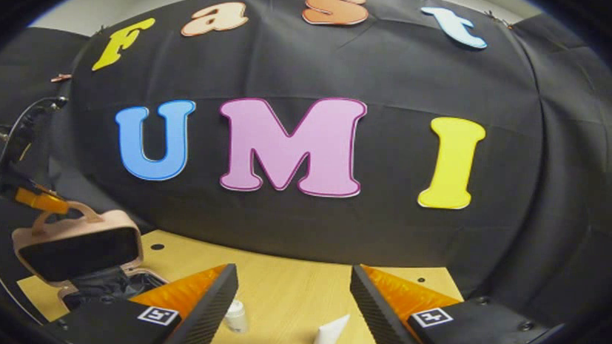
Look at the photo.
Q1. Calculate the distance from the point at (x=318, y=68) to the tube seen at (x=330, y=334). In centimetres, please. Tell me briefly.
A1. Around 65.5 centimeters, point to point.

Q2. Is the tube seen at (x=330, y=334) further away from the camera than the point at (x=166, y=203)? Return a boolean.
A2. false

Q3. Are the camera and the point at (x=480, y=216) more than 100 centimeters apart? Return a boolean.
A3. false

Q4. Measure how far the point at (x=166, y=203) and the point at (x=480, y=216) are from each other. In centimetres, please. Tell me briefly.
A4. Roughly 105.9 centimeters in a straight line.

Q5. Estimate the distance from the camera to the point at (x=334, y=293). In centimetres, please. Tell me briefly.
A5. Looks like 51.6 centimeters.

